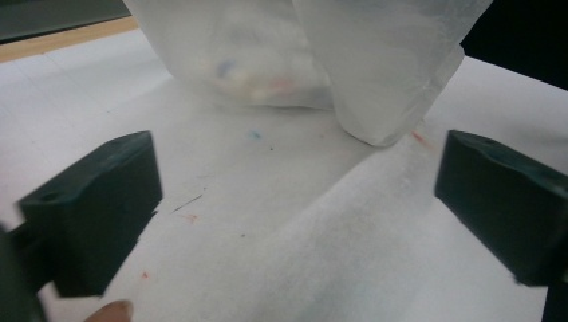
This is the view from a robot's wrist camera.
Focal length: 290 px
<question>Give the depth of point (288, 231) relative to the camera. Roughly is fine.</question>
<answer>19 centimetres</answer>
<question>Point (437, 256) is how far from point (470, 160)? Roughly is fine.</question>
<answer>14 centimetres</answer>
<question>Let me know the depth of point (346, 295). Roughly is fine.</question>
<answer>17 centimetres</answer>
<question>Check: point (383, 50) nearer than 22 centimetres to camera? Answer yes or no.</question>
<answer>yes</answer>
<question>Could you check which is nearer to the camera, point (401, 65) or point (470, 160)?</question>
<answer>point (470, 160)</answer>
<question>what is distance of point (437, 256) to the camera
Roughly is fine.</question>
<answer>19 centimetres</answer>
